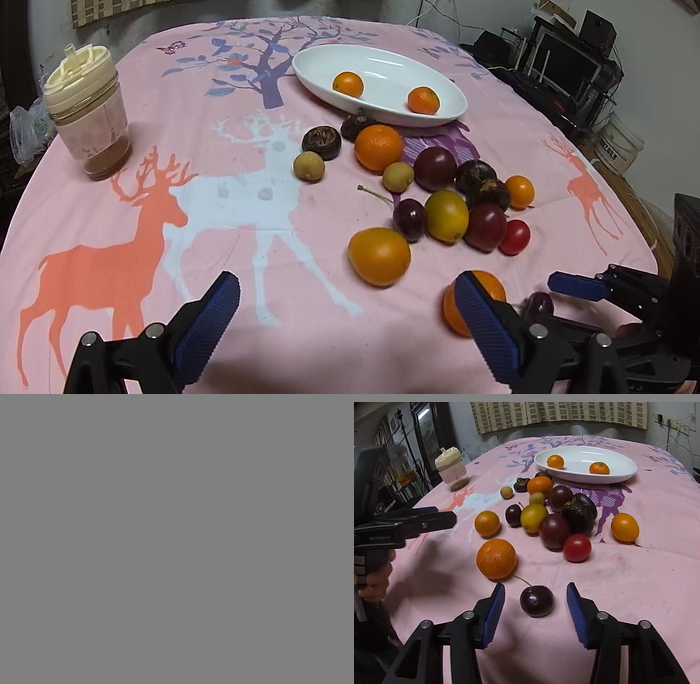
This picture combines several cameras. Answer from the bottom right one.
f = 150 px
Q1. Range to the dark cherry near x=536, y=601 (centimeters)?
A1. 11.8 centimetres.

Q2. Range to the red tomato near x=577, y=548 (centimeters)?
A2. 14.8 centimetres.

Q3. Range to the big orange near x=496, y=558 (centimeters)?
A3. 14.8 centimetres.

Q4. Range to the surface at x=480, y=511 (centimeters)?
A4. 27.9 centimetres.

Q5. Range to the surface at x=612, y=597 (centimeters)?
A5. 12.0 centimetres.

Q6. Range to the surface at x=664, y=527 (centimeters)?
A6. 15.9 centimetres.

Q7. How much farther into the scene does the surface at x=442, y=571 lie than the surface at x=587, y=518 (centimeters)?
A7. 2.9 centimetres.

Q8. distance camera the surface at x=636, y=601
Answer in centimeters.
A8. 10.9 centimetres.

